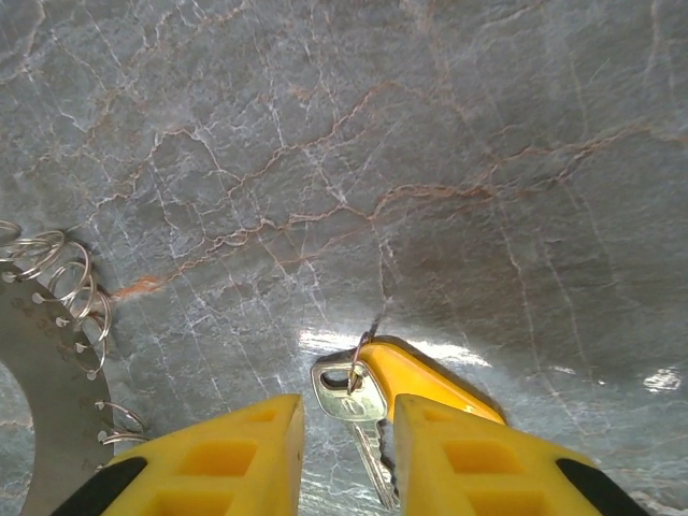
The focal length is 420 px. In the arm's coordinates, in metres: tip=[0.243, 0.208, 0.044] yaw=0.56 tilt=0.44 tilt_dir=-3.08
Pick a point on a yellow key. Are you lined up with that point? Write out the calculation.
Yellow key: at (349, 392)
Going straight down, the gripper lands at: (387, 357)
Gap right in the picture ≈ -0.011 m
Gap up in the picture ≈ -0.014 m
Picture right, in the arm's axes = (cos(yaw), sin(yaw)) = (cos(0.56), sin(0.56)) = (0.847, 0.531)
Picture up, in the arm's axes = (-sin(yaw), cos(yaw)) = (-0.531, 0.847)
Move = gap right · picture right + gap up · picture up = -0.011 · (0.847, 0.531) + (-0.014) · (-0.531, 0.847) = (-0.002, -0.018) m
Goal = tip + move = (0.243, 0.208) + (-0.002, -0.018) = (0.241, 0.190) m
Length of the move = √((-0.002)² + (-0.018)²) = 0.018 m
Lined up (within 0.02 m)? 0.018 < 0.02, so yes
